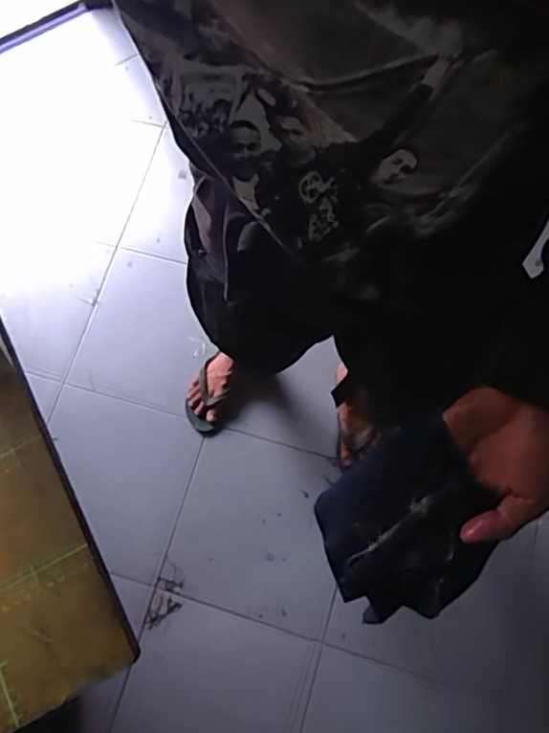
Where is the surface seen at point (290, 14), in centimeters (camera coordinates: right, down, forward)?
(0.7, -15.4, 25.0)

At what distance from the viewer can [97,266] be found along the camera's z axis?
1.634 meters

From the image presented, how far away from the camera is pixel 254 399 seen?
4.703 ft

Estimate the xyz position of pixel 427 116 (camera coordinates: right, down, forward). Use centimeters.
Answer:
(7.9, -13.0, 29.6)

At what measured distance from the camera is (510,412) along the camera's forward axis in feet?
1.313

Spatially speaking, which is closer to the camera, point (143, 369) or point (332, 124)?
point (332, 124)

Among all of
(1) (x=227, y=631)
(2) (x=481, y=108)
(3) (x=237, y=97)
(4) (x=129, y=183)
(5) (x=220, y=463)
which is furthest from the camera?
(4) (x=129, y=183)

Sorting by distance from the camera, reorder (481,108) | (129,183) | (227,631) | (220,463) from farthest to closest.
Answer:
(129,183) → (220,463) → (227,631) → (481,108)

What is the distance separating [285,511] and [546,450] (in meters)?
1.084

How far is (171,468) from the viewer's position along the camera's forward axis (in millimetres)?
1373

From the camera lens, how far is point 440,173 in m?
0.338

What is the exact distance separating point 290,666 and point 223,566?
0.258 m

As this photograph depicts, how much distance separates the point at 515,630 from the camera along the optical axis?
1578 millimetres

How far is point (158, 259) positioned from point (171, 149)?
1.062ft

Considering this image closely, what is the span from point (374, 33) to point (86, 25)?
1.749 metres

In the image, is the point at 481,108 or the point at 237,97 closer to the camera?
the point at 481,108

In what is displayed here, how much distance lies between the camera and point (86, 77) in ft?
5.486

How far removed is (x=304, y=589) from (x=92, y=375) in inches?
28.76

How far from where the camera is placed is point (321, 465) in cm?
145.5

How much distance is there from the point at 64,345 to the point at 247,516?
2.179 feet

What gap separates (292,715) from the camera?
1.195 metres

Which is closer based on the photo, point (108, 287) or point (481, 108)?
point (481, 108)

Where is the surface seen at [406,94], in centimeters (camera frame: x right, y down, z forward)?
(6.6, -13.5, 28.3)
